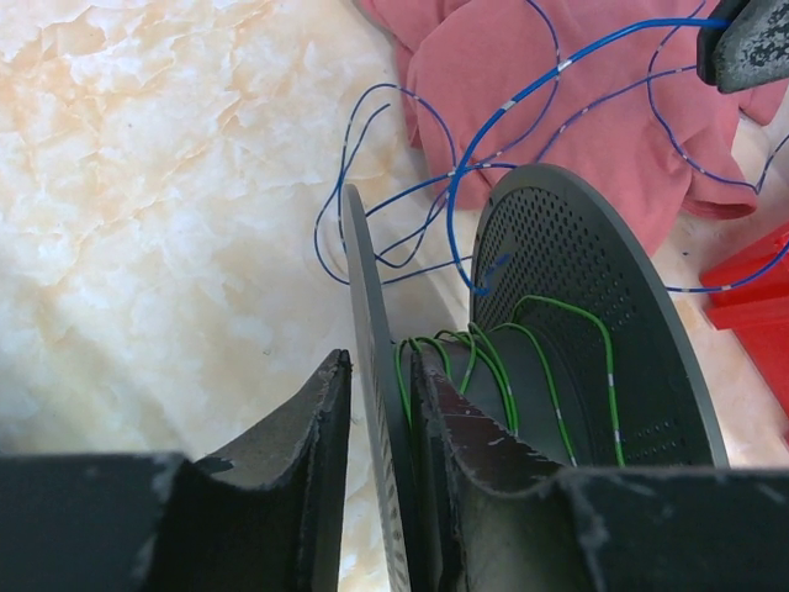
Is the pink cloth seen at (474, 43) right of the gripper or left of it? Measured against the claw, the pink cloth lies right.
